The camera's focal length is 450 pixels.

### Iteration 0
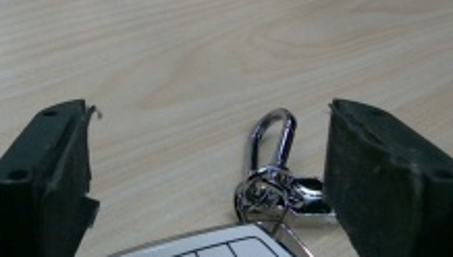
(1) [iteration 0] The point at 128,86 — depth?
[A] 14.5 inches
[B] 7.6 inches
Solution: B
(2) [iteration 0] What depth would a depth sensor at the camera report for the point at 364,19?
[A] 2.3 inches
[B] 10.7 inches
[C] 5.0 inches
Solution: B

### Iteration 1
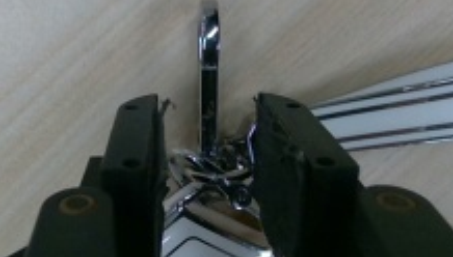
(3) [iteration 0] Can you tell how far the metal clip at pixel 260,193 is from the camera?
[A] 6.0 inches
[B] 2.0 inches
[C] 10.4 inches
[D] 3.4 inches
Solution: A
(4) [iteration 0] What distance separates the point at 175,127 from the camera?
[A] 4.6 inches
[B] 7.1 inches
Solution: B

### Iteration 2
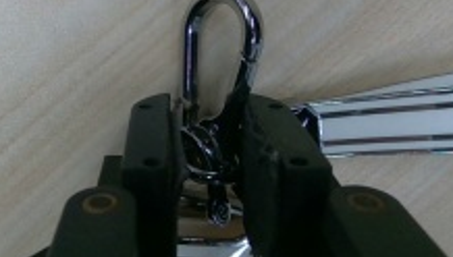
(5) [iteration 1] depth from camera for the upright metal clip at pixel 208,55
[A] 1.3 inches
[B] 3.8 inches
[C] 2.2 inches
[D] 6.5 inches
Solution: B
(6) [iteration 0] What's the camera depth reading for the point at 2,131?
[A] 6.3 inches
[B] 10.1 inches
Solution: A
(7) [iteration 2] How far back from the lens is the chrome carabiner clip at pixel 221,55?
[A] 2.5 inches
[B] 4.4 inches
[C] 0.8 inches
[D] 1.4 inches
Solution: B
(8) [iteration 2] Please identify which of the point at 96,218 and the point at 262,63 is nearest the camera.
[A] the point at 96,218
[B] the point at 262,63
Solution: A
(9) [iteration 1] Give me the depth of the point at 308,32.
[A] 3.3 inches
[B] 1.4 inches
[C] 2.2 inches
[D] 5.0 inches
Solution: D
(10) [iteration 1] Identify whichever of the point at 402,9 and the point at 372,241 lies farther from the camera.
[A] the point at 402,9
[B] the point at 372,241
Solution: A
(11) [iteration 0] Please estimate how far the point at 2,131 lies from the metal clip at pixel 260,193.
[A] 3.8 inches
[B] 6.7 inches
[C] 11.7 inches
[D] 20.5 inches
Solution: A
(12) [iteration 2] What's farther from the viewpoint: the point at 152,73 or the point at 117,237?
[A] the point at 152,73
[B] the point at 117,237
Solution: A
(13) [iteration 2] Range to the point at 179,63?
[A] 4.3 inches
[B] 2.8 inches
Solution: A
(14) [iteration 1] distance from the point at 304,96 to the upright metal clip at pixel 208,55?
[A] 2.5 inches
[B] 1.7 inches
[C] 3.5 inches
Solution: B
